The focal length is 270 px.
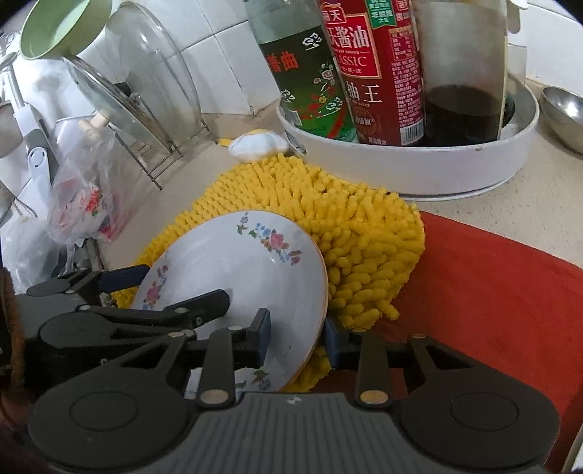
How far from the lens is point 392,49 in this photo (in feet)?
0.43

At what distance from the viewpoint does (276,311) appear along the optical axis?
154 mm

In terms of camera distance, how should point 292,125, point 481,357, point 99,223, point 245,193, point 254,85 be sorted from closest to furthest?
point 481,357 < point 292,125 < point 245,193 < point 254,85 < point 99,223

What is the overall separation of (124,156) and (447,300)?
428 mm

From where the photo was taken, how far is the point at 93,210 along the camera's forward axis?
1.082 feet

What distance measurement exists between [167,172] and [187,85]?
14.5 cm

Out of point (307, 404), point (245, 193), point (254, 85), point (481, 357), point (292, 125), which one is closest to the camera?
point (307, 404)

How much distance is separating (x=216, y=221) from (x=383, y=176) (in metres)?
0.13

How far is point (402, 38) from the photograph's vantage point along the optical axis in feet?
0.41

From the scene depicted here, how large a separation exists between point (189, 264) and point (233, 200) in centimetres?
9.0

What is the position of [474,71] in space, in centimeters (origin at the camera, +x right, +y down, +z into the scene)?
(12.4, -12.5, 12.5)

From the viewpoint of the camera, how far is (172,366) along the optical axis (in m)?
0.07

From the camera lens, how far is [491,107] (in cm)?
13.2

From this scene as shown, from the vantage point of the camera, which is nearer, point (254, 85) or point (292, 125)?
point (292, 125)

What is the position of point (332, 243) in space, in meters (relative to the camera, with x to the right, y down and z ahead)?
(0.028, -0.007, 0.195)

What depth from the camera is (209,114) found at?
1.253 ft

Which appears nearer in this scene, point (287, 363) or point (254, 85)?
point (287, 363)

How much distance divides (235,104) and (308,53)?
0.19 m

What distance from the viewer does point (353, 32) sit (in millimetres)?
128

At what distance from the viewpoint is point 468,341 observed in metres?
0.14

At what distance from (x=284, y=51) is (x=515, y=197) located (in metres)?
0.24

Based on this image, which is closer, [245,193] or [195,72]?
[245,193]

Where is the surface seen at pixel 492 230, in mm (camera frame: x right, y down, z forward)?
(157, -17, 174)
